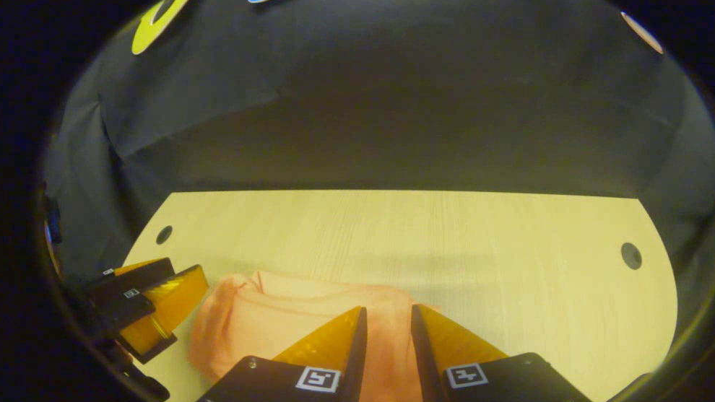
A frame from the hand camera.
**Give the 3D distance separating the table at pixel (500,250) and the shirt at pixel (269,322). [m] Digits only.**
0.284

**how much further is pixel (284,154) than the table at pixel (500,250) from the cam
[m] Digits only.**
0.109

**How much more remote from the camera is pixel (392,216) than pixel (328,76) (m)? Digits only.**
0.079

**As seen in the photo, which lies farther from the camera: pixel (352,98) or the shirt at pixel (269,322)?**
pixel (352,98)

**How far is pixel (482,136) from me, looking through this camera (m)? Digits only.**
0.250

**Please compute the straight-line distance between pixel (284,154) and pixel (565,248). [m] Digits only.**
0.434

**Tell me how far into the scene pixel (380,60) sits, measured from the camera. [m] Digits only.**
0.209

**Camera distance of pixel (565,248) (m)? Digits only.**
0.206

